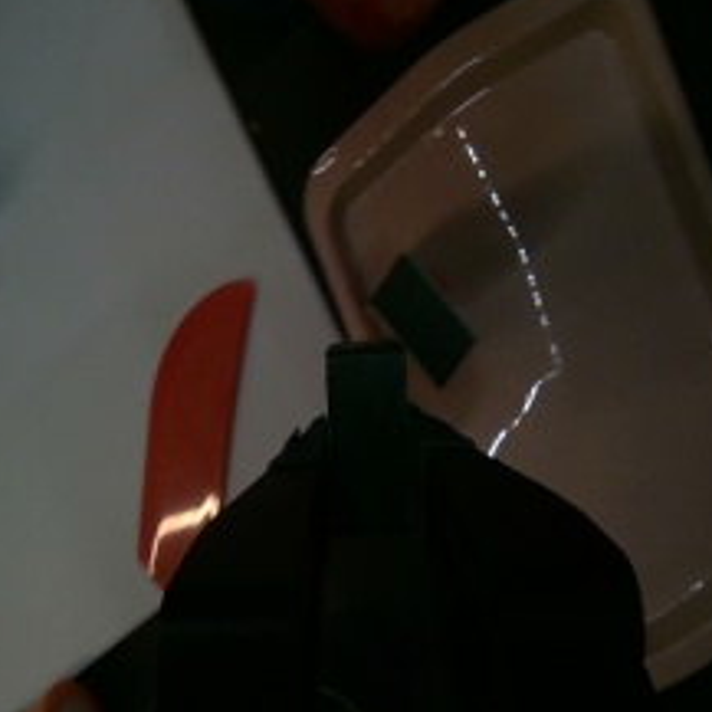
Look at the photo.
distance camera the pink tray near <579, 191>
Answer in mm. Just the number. 215
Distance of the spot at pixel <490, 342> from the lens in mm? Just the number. 222
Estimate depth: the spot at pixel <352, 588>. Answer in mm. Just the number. 234
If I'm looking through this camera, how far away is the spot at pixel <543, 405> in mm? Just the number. 222
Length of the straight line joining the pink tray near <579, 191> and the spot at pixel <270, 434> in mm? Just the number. 153
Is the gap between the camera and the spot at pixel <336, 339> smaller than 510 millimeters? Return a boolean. True
